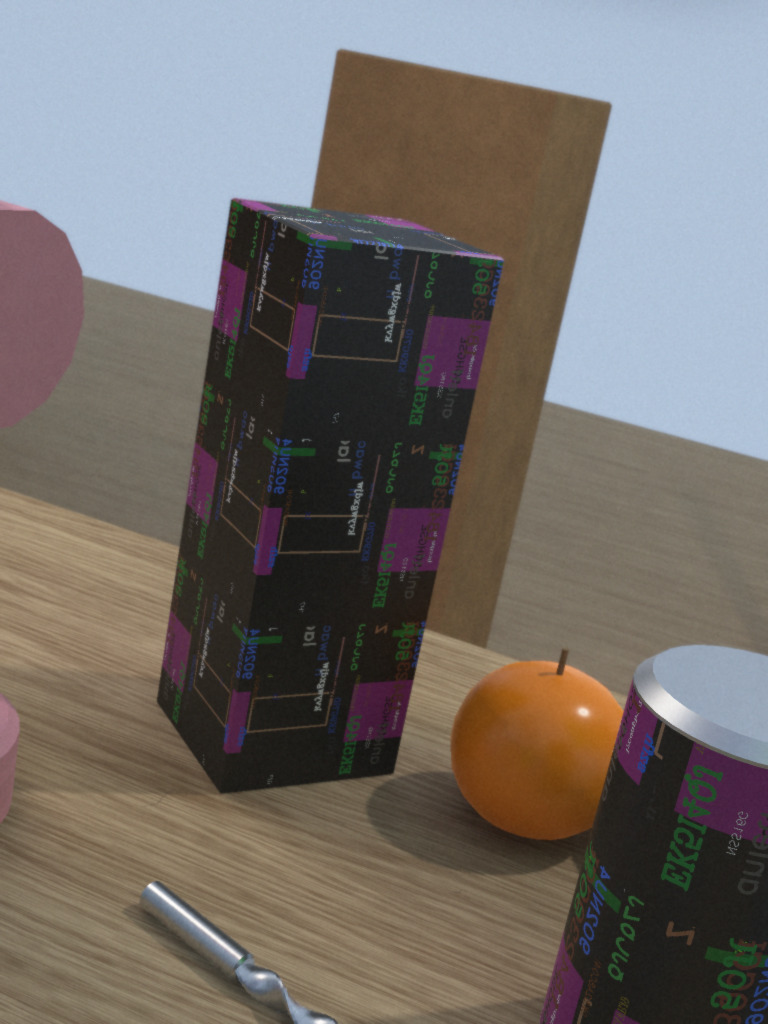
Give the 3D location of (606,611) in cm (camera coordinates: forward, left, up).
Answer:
(311.2, -51.8, -23.2)

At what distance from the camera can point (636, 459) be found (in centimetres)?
452.0

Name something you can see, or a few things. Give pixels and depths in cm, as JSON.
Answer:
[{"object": "box", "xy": [320, 490], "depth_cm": 45.5}]

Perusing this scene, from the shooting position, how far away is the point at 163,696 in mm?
532

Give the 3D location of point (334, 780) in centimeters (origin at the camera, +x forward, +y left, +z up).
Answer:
(50.7, 1.9, -10.2)

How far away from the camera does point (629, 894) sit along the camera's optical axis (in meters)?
0.346

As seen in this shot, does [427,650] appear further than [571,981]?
Yes

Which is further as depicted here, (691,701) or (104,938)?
(104,938)

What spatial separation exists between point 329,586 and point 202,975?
5.53 inches

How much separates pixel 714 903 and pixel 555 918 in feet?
0.413

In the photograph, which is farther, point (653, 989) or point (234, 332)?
point (234, 332)

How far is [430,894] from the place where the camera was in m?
0.449

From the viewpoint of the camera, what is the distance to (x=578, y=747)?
465 mm

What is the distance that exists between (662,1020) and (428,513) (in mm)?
196

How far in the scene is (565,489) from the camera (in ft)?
13.168

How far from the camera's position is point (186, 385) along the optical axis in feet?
14.210

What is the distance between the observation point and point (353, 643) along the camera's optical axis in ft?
1.596

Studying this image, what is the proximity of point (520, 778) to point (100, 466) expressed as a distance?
120.26 inches
